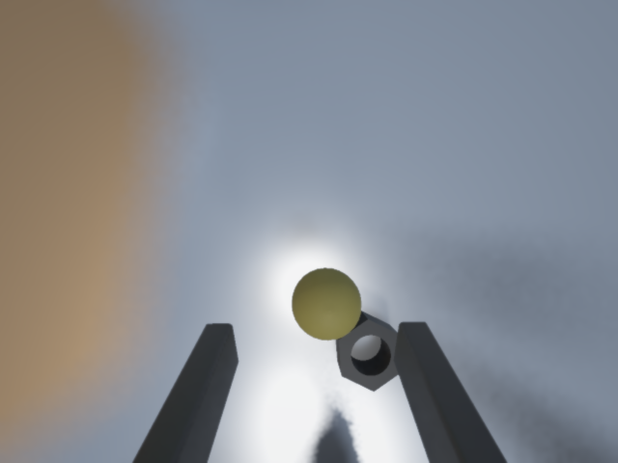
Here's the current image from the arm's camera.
Find the real distance, not the image one, between the ball located at column 325, row 304 and the surface at column 297, row 419. [cm]
Answer:
It's about 9.9 centimeters.
For this photo, is the surface at column 297, row 419 or the ball located at column 325, row 304 closer to the camera?
Answer:
The ball located at column 325, row 304 is the nearer one.
For the log: distance between the surface at column 131, row 127 and the nut located at column 372, row 367? [cm]
Answer:
~23.1 centimeters
